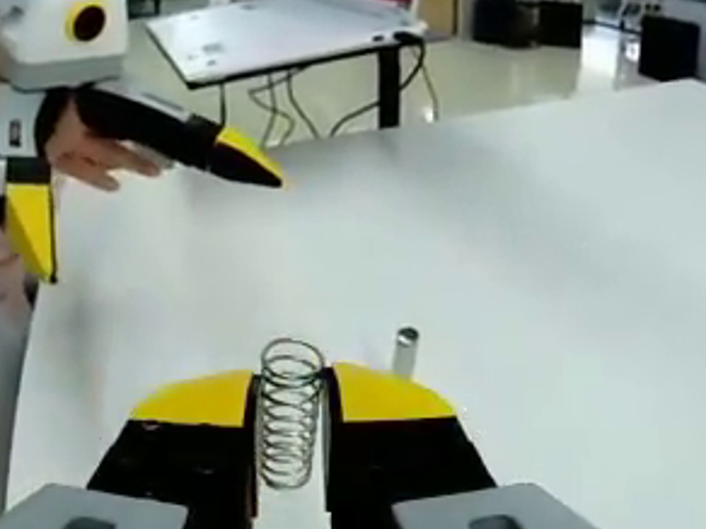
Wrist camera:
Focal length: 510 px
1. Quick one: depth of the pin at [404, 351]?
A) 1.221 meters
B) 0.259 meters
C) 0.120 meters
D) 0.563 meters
B
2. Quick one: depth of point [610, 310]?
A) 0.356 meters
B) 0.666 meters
A
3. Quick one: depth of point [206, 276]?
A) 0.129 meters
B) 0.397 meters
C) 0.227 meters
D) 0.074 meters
B
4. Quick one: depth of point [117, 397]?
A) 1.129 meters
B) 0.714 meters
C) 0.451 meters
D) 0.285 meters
D
